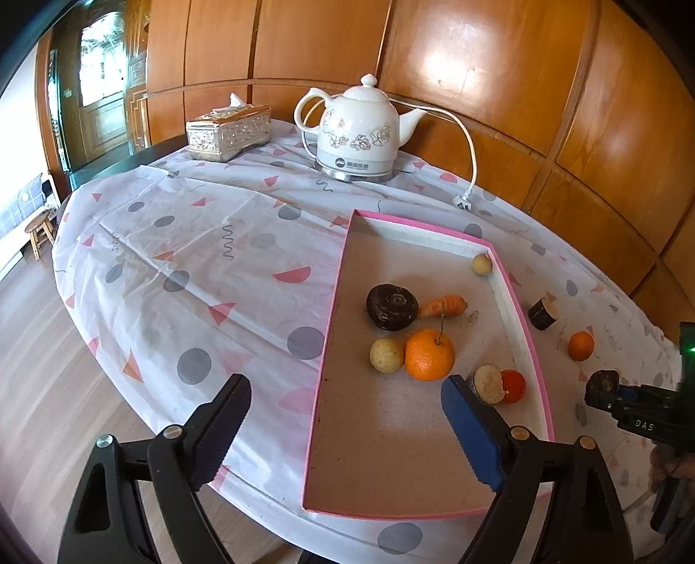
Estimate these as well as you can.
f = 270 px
Where along the depth axis is the potato seen at (385, 355), counting from the camera in centimetres?
18.9
Could you work out the distance between the dark round fruit seen at (391, 306) and the potato seen at (385, 355) in centimetres?
4.7
Please report the distance between the lens and the small carrot seen at (443, 306). Give it in centimetres.
23.8
Please report the distance between the lens and the dark round fruit seen at (391, 306). Give it in centimetres.
21.9
Please report the distance between the lens and pixel (450, 172). Give it in centimetres.
47.0
Pixel (278, 147): less than 100 cm from camera? True or false?
True
I'd like to know which is nearer the camera: pixel (384, 437) or pixel (317, 309).
pixel (384, 437)
camera to pixel (283, 180) distance pls
Give it in centimetres.
39.7
